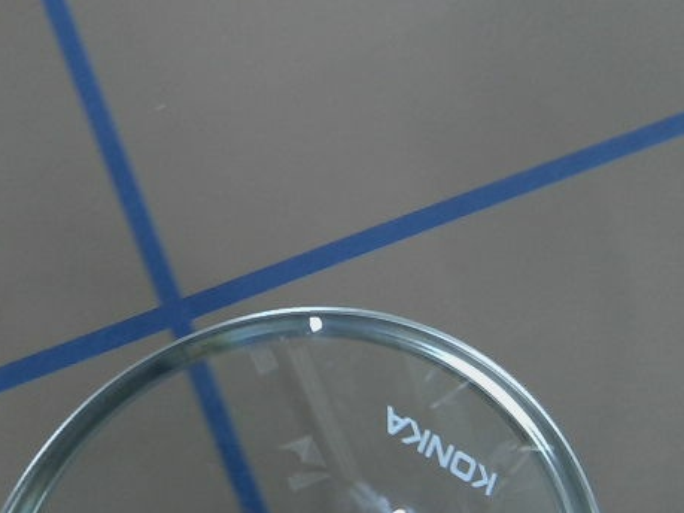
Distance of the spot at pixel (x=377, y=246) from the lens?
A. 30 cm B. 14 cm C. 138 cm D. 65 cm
A.
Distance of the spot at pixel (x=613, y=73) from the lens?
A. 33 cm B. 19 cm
A.
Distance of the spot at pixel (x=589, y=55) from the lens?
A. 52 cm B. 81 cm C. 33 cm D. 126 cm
C.
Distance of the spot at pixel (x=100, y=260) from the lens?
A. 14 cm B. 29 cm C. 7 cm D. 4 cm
B.
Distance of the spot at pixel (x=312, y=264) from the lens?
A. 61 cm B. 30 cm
B.
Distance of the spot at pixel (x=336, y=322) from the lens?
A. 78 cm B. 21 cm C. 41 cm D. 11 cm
B.
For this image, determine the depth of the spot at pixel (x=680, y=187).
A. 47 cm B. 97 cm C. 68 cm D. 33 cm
D.
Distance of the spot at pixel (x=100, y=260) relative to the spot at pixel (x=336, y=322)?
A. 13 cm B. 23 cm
A.
